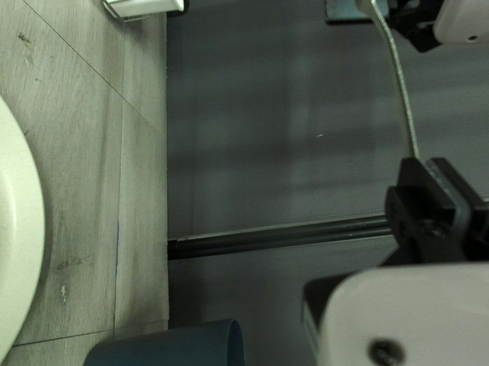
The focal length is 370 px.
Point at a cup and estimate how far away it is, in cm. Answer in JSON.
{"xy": [170, 347], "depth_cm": 35.8}
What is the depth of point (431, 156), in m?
0.683
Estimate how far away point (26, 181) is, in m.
0.298
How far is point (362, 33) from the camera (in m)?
0.743
